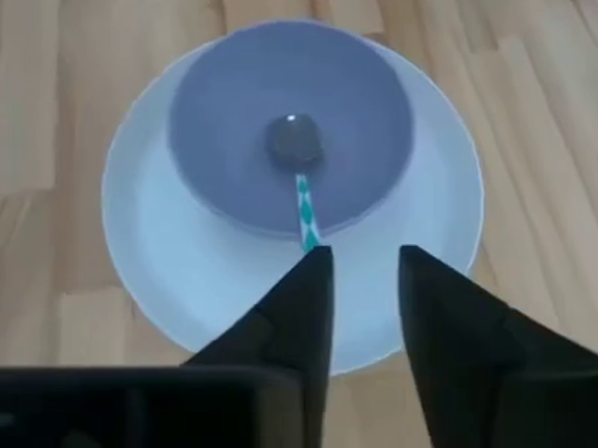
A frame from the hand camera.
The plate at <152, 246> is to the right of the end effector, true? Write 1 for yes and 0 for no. 0
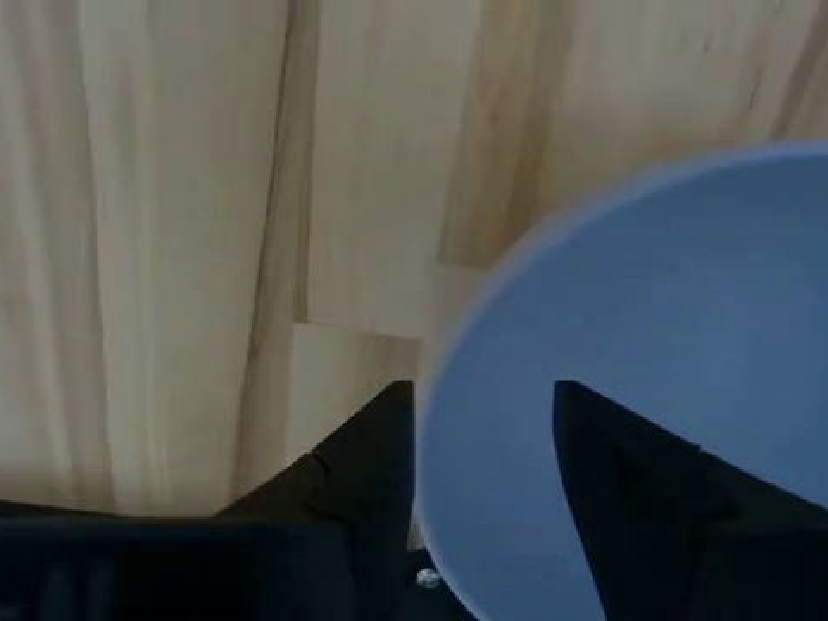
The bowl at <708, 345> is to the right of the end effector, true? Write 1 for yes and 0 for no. 1
